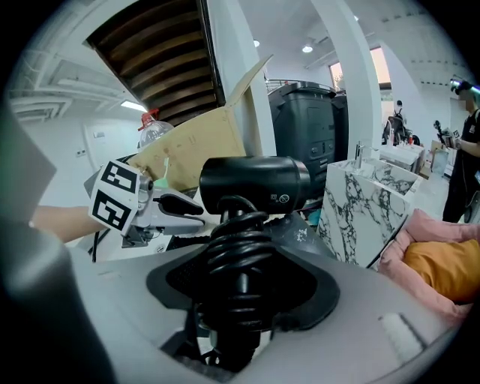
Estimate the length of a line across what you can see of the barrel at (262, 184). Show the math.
Actual span ~ 12.2 cm
Endpoints: (199, 185), (310, 184)
Span in the image = sqrt((310 - 199)**2 + (185 - 184)**2) = 111 px
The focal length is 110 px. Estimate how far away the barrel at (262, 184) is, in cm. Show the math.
Depth = focal length * actual span / span in the image = 110 * 12.2 / 111 = 12.1 cm
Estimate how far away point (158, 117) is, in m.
1.661
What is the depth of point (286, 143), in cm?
81.2
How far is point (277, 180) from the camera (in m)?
0.114
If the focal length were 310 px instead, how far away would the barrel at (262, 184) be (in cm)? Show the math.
Depth = focal length * actual span / span in the image = 310 * 12.2 / 111 = 34.1 cm
